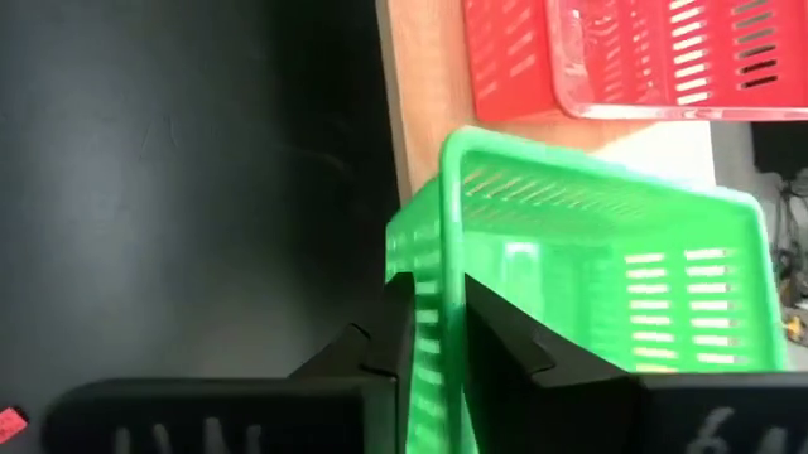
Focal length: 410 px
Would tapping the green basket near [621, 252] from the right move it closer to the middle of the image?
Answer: yes
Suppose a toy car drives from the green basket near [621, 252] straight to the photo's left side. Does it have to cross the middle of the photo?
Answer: yes
